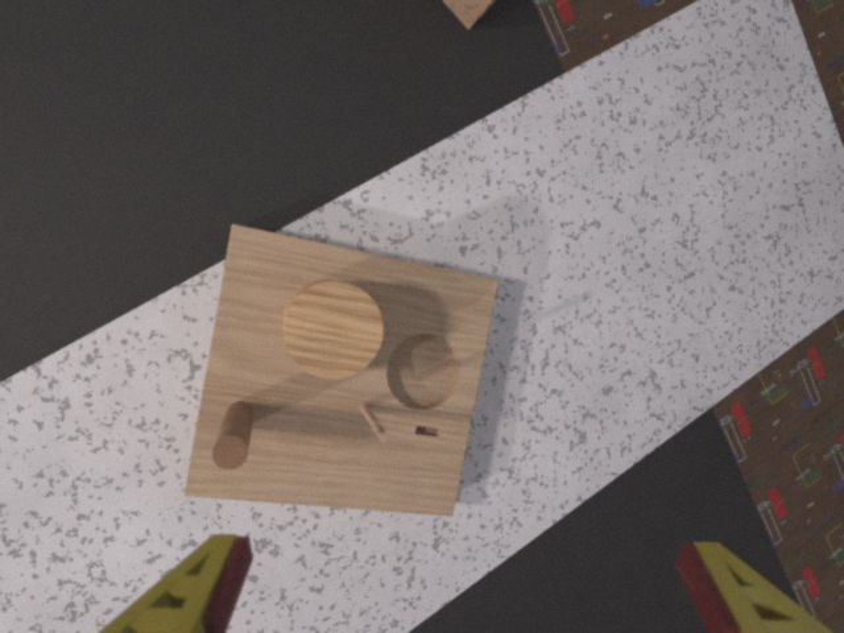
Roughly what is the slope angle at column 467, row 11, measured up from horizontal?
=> ~90 degrees
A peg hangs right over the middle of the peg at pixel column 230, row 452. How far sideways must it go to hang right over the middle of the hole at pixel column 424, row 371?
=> ~4 inches
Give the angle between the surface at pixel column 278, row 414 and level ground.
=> ~0 degrees
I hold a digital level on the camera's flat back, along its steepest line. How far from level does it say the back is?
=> ~16 degrees
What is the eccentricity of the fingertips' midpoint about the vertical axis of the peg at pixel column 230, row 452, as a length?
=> ~2 inches
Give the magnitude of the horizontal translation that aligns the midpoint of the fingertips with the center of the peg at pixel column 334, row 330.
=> ~1 inch
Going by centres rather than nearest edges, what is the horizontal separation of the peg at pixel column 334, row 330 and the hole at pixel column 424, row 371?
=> ~2 inches
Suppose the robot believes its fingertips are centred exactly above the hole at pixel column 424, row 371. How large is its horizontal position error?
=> ~2 inches
